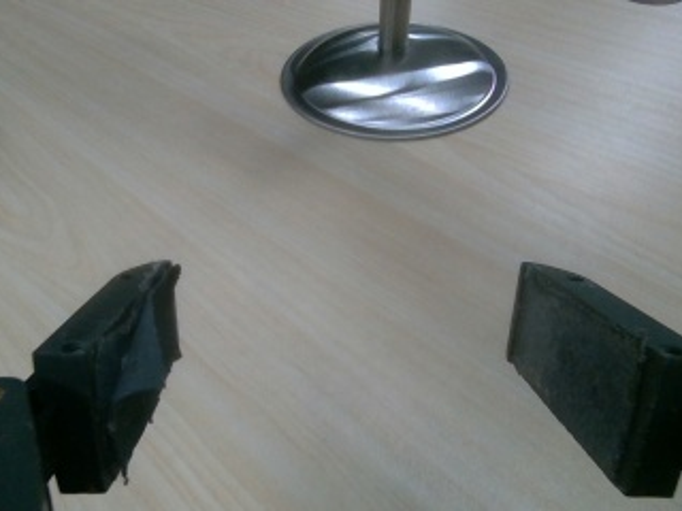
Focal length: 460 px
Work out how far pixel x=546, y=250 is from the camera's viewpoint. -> 222 millimeters
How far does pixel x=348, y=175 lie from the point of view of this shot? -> 254 millimeters
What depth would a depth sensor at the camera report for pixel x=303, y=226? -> 232 millimeters
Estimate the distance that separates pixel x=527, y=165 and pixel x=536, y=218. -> 39 millimeters
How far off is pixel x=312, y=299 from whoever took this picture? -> 205 millimeters
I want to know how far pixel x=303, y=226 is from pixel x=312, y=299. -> 44 millimeters
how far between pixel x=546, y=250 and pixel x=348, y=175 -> 105 millimeters
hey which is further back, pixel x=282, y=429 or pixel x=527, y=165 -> Pixel x=527, y=165
